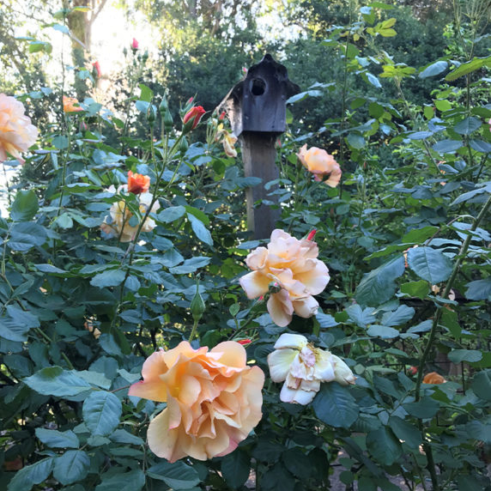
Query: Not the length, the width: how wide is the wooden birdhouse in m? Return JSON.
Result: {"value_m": 0.17}
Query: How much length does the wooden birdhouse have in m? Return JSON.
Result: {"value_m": 0.24}
